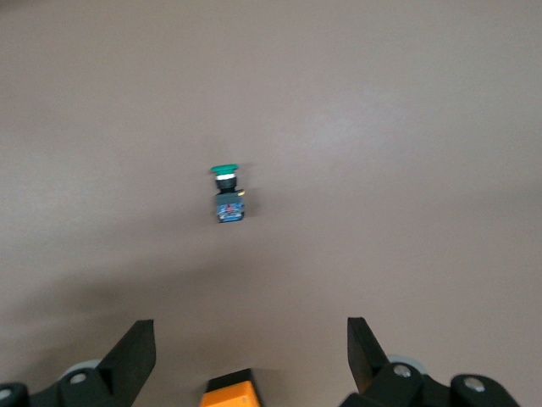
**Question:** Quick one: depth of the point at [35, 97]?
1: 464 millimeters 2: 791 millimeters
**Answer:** 1: 464 millimeters

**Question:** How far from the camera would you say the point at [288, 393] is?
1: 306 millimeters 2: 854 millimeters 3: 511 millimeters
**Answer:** 3: 511 millimeters

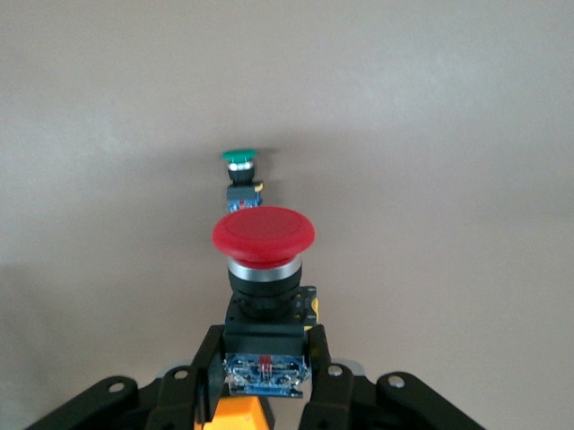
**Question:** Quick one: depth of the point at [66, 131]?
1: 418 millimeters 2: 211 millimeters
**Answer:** 1: 418 millimeters

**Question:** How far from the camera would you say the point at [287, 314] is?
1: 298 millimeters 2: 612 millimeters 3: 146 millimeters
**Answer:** 3: 146 millimeters

